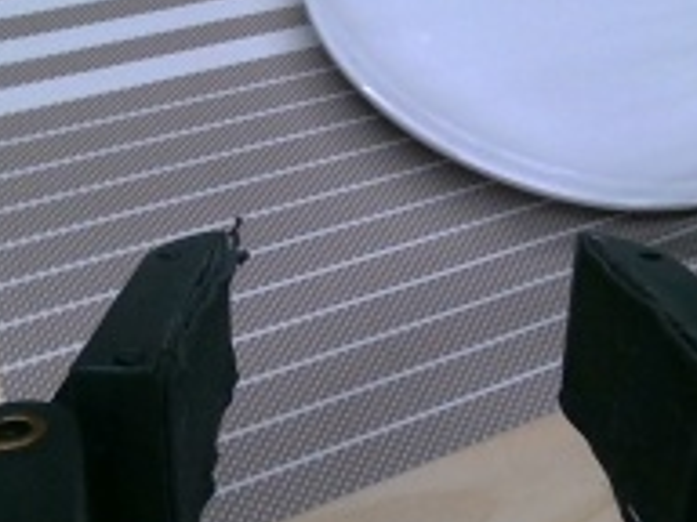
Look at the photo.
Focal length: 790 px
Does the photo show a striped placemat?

yes

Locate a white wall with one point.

white wall not visible

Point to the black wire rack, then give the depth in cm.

not in this picture

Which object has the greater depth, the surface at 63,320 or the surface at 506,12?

surface at 506,12

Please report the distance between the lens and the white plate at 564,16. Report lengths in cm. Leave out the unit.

30.0

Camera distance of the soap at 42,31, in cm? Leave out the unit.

no soap in this image

